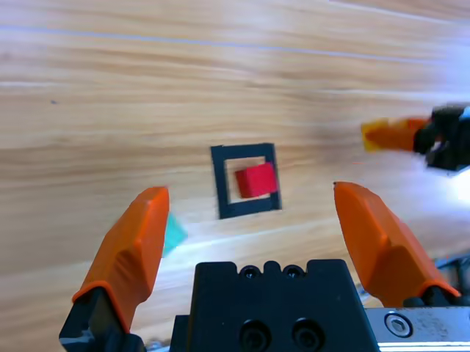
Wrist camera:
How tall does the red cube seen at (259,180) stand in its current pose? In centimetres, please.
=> 4.1 cm.
